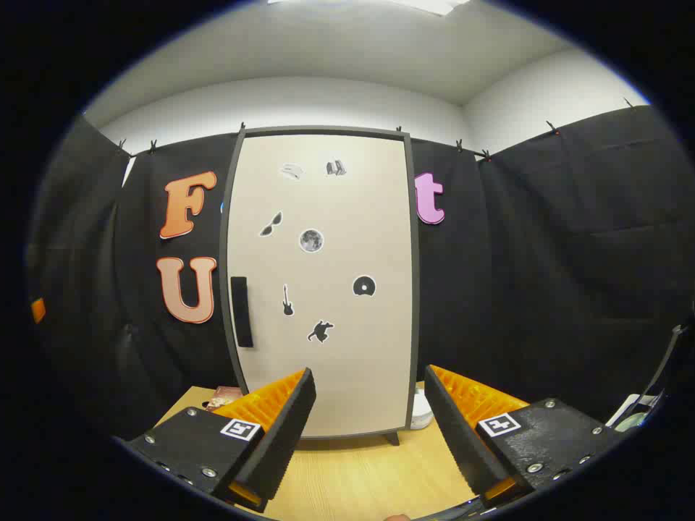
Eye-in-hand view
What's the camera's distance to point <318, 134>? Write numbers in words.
Forty-two centimetres
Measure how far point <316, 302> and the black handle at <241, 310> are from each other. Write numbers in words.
Fourteen centimetres
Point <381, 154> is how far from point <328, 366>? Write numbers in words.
Forty-nine centimetres
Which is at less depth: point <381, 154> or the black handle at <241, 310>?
The black handle at <241, 310>
